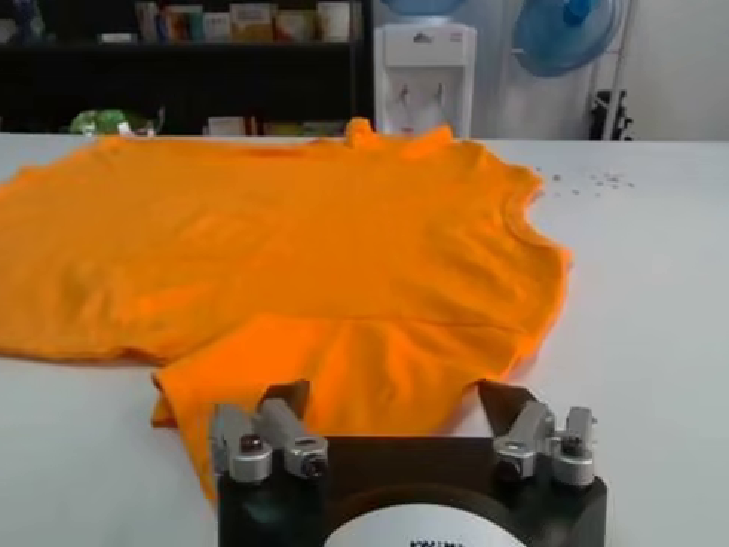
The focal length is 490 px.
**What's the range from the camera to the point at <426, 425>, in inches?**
8.3 in

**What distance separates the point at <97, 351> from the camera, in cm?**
26.7 cm

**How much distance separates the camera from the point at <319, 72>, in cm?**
182.1 cm

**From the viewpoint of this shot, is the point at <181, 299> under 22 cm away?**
nope

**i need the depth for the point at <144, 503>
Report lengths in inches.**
7.4 in

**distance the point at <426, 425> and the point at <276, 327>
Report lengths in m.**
0.101 m

